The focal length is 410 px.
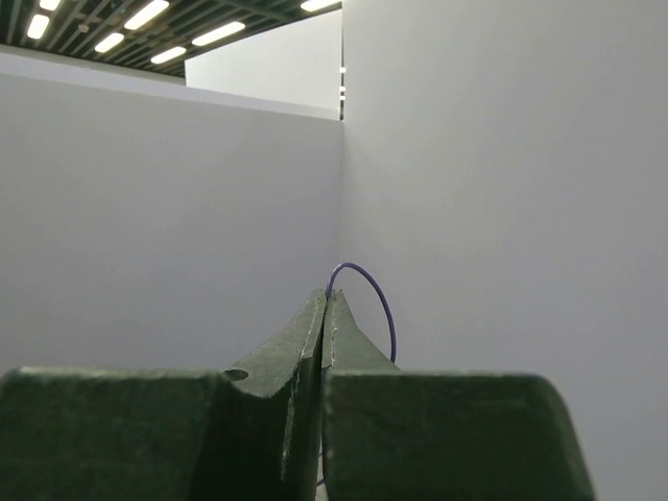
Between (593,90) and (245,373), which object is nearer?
(245,373)

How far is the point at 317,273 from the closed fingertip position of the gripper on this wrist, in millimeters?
1013

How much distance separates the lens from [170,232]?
891 mm

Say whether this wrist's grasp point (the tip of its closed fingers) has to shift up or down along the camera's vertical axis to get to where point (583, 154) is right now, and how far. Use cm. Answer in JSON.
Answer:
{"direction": "up", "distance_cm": 17.2}

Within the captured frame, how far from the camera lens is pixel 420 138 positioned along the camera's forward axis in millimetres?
920

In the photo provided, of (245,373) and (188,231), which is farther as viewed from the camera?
(188,231)

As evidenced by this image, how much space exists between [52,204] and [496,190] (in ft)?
2.74

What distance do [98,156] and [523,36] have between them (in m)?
0.82

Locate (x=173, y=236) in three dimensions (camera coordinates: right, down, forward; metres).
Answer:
(-0.370, -0.027, 0.896)

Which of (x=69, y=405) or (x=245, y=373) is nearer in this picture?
(x=69, y=405)

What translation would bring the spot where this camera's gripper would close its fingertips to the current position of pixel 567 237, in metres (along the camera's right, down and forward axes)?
(0.390, -0.038, 0.546)

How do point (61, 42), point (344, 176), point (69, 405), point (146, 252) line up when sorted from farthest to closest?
point (61, 42), point (344, 176), point (146, 252), point (69, 405)

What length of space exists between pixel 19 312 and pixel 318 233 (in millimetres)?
677

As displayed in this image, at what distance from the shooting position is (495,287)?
2.646ft

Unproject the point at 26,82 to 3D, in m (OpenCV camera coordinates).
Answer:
(-0.556, -0.292, 0.714)

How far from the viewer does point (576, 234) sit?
2.241 ft

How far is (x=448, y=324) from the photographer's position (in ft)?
2.96

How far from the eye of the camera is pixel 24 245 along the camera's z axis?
2.414ft

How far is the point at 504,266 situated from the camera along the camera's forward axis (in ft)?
2.59

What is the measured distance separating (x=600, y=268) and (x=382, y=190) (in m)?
0.52

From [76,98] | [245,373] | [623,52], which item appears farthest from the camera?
[76,98]

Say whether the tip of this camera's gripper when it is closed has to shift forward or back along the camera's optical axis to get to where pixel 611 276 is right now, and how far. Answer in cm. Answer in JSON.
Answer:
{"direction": "forward", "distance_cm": 50.1}

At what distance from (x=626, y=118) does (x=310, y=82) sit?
0.86 meters

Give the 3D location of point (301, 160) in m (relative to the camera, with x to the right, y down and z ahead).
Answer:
(-0.107, -0.230, 1.065)

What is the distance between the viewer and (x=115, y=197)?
817 mm

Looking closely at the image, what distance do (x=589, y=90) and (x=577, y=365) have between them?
1.504 feet

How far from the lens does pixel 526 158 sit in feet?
2.42
